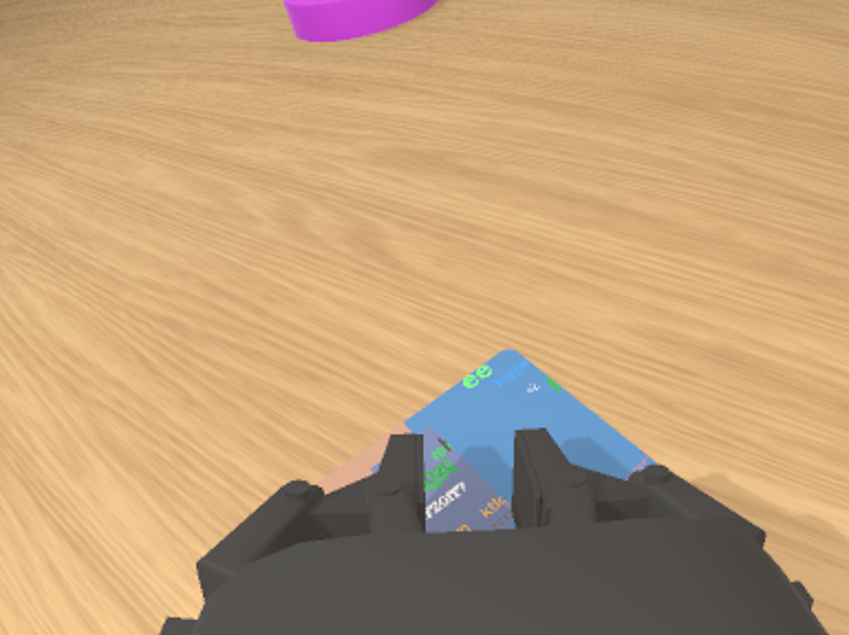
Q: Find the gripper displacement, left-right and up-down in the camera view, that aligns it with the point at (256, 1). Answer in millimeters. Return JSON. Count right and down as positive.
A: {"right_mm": -130, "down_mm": -163}
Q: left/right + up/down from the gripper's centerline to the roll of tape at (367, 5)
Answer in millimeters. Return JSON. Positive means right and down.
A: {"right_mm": -36, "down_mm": -134}
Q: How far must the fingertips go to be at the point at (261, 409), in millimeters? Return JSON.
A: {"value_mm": 69}
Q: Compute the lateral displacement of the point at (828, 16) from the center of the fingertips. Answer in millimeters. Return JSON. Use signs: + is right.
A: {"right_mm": 197}
